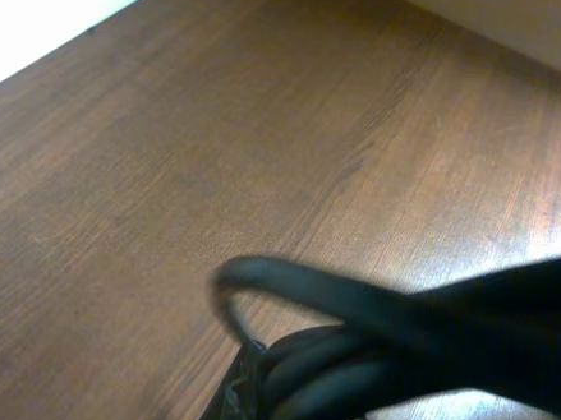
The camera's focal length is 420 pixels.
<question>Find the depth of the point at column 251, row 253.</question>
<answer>Maybe 423 mm.</answer>
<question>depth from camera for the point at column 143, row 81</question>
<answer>Approximately 540 mm.</answer>
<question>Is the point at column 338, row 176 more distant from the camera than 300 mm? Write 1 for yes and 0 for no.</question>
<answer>1</answer>
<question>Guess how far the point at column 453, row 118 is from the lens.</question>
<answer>Approximately 594 mm.</answer>
